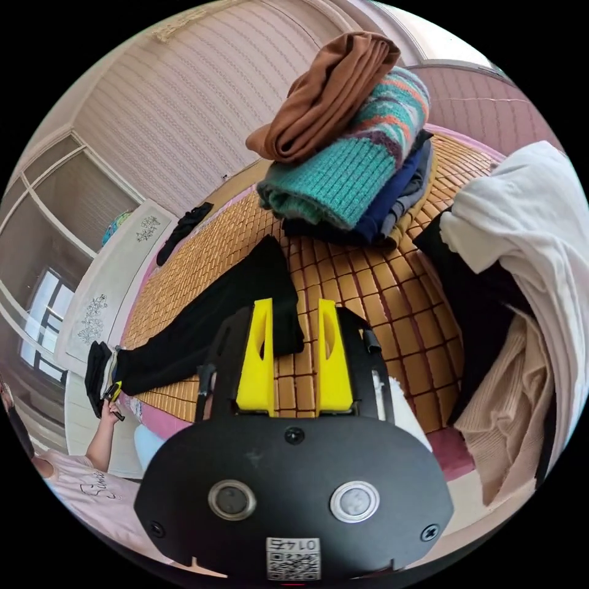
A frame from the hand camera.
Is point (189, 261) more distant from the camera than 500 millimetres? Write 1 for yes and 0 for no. 1
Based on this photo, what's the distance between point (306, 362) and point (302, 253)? 192 millimetres
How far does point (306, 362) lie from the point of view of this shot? 208 millimetres
